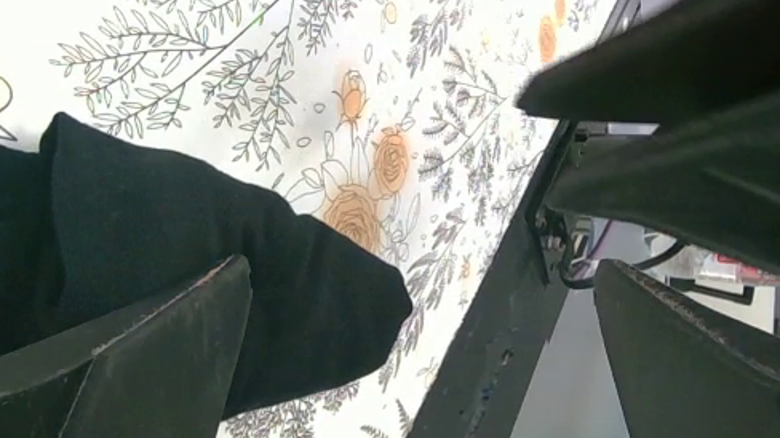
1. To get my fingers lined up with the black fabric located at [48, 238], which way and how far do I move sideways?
left by 81 millimeters
